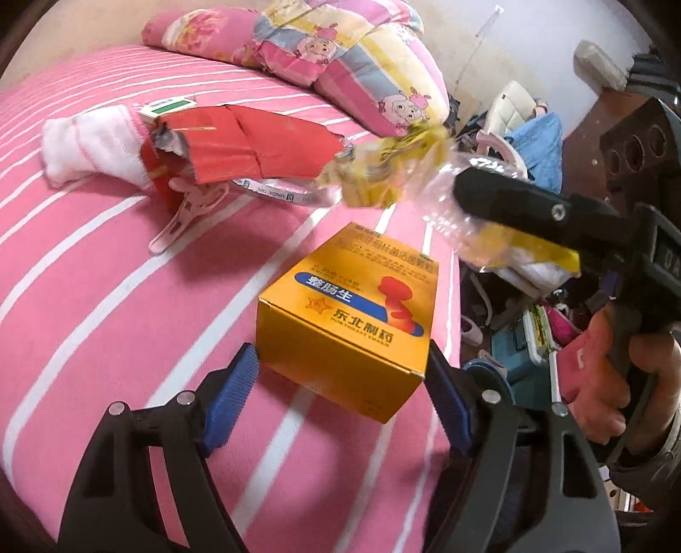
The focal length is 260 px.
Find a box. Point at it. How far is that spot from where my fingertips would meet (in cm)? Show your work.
Where the fingertips would meet: at (338, 345), depth ≈ 13.1 cm
Box: at (344, 325), depth ≈ 9.9 cm
Forward = object depth - fingertip depth = 9.9 - 13.1 = -3.2 cm
Right of the fingertips ≈ 0.2 cm
Down from the fingertips ≈ -1.6 cm
Straight-line distance = √(forward² + right² + down²) = √((-3.2)² + 0.2² + (-1.6)²) = 3.6 cm
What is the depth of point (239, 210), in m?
0.22
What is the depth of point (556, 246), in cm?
7.0
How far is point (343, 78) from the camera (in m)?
0.52
